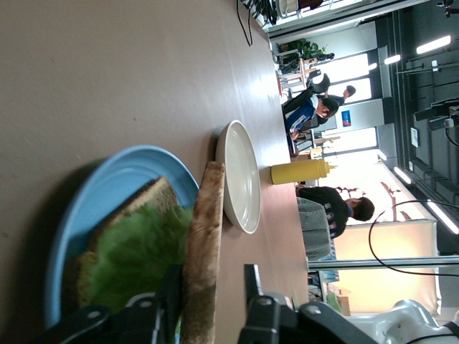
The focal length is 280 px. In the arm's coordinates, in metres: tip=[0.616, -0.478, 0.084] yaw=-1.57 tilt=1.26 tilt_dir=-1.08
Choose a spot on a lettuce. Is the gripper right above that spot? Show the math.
Lettuce: pixel (136, 251)
Where the gripper would land: (141, 281)
Error right in the picture: about -0.005 m
Error up in the picture: about 0.019 m
Picture right, in the arm's axes = (cos(yaw), sin(yaw)) = (cos(-1.57), sin(-1.57)) = (0.001, -1.000)
Picture up, in the arm's axes = (-sin(yaw), cos(yaw)) = (1.000, 0.001)
Move = error right * picture right + error up * picture up = -0.005 * (0.001, -1.000) + 0.019 * (1.000, 0.001) = (0.019, 0.005) m
Goal = tip + move = (0.616, -0.478) + (0.019, 0.005) = (0.635, -0.473) m
Distance to move = sqrt(0.019^2 + 0.005^2) = 0.01965 m
Lined up (within 0.02 m)? 0.01965 < 0.02, so yes
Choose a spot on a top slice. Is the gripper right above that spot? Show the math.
Top slice: pixel (204, 229)
Where the gripper would land: (141, 281)
Error right in the picture: about -0.025 m (as if seen from straight overhead; perspective puts the point's pixel right of the landing spot)
Error up in the picture: about 0.025 m
Picture right, in the arm's axes = (cos(yaw), sin(yaw)) = (cos(-1.57), sin(-1.57)) = (0.001, -1.000)
Picture up, in the arm's axes = (-sin(yaw), cos(yaw)) = (1.000, 0.001)
Move = error right * picture right + error up * picture up = -0.025 * (0.001, -1.000) + 0.025 * (1.000, 0.001) = (0.025, 0.025) m
Goal = tip + move = (0.616, -0.478) + (0.025, 0.025) = (0.641, -0.453) m
Distance to move = sqrt(0.025^2 + 0.025^2) = 0.035 m
Lined up (within 0.02 m)? 0.035 >= 0.02, so no
